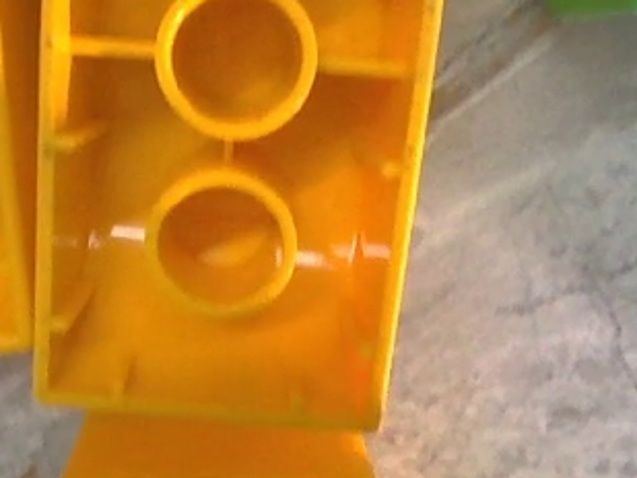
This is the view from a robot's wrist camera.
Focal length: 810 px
Query: So which is further, the spot at pixel (464, 174) or the longer yellow brick @ (238, 77)?
Result: That's the spot at pixel (464, 174).
Query: Range to the spot at pixel (271, 163)?
Result: Looks like 3.0 inches.
Query: farther from camera: the spot at pixel (36, 415) than the spot at pixel (48, 188)? (Y/N)
Result: Y
Query: If I'm looking through this camera, how far away is the spot at pixel (600, 396)?
Result: Looks like 4.0 inches.
